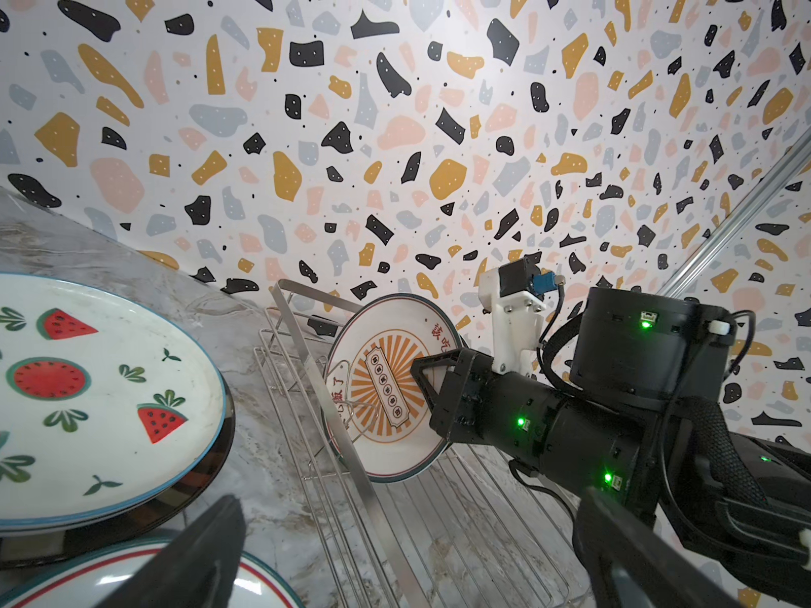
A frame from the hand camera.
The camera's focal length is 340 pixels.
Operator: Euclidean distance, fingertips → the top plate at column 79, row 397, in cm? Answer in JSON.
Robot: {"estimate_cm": 27.6}
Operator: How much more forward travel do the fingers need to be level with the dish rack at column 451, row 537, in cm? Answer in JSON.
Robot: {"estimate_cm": 19.9}
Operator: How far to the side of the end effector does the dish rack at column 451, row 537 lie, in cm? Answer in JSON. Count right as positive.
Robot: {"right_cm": 5.4}
